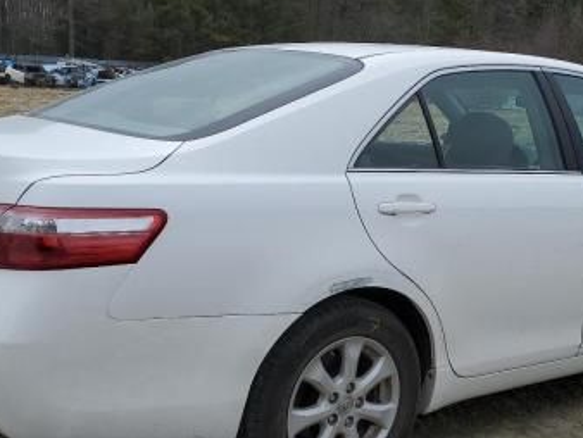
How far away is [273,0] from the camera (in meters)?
78.3

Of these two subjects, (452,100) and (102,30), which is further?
(102,30)

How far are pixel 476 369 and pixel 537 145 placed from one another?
3.15 feet

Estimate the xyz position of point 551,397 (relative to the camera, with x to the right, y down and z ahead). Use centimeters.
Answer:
(122, 84, 431)

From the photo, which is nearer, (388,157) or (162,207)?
(162,207)

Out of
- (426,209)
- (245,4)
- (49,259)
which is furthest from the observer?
(245,4)

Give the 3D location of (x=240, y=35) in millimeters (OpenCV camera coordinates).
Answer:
(-4001, -14608, 76481)

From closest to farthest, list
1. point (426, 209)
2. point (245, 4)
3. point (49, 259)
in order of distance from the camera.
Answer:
1. point (49, 259)
2. point (426, 209)
3. point (245, 4)

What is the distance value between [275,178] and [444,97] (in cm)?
92

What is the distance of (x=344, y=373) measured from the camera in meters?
3.08

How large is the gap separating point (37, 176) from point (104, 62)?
6767cm

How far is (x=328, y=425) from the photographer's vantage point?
121 inches

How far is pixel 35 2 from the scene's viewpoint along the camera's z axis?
81277 mm

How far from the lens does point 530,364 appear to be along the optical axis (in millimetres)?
3644

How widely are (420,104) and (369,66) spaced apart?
0.23 meters

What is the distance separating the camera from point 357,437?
317 cm

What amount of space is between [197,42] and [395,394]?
242 ft

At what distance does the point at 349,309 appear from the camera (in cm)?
303

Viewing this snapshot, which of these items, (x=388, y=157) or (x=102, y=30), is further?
(x=102, y=30)

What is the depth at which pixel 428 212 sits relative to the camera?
3217mm

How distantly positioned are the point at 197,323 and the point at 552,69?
6.91 feet

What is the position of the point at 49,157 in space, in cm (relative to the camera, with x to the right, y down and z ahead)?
(-70, -17, 278)

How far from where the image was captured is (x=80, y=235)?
2589 millimetres
